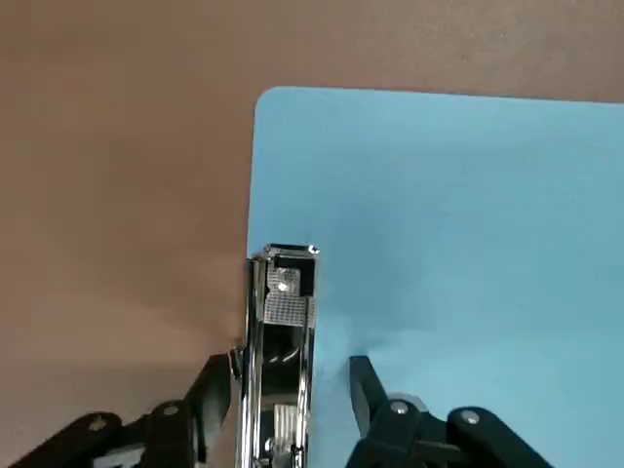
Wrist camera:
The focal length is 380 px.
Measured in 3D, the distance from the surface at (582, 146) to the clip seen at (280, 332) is 13.0 cm.
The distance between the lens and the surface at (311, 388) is 13.8 cm.
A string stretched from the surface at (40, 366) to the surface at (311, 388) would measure 11.8 cm.
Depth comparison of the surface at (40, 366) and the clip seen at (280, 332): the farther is the surface at (40, 366).
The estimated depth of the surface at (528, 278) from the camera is 14.2 cm.
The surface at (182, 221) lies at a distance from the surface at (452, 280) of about 10.8 cm.
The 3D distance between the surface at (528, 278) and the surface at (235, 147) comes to 12.3 cm.
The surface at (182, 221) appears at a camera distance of 15.1 cm.
